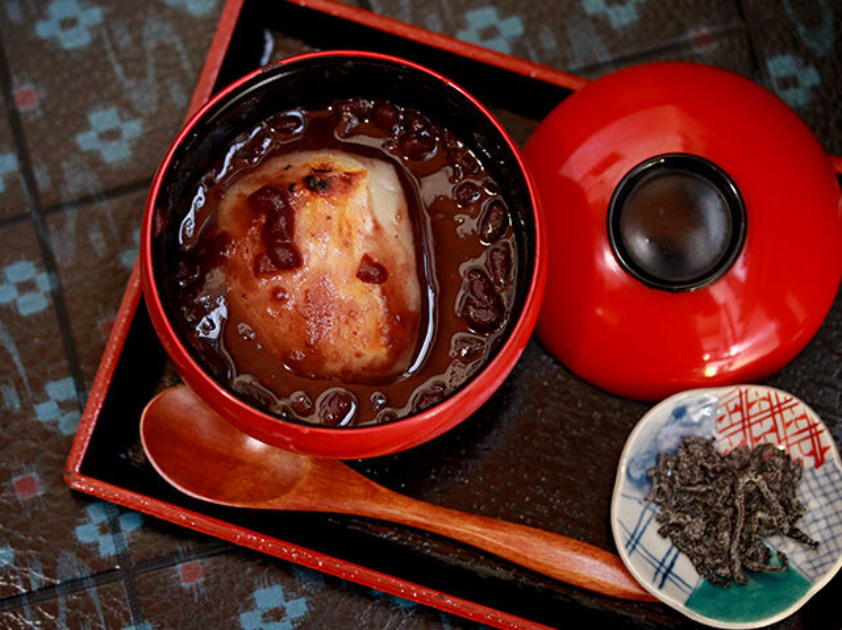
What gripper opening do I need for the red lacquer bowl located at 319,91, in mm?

About 118 mm.

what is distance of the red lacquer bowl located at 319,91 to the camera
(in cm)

About 42 cm.

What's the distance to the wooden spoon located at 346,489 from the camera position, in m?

About 0.46 m.

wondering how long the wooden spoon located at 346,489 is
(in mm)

About 179 mm.

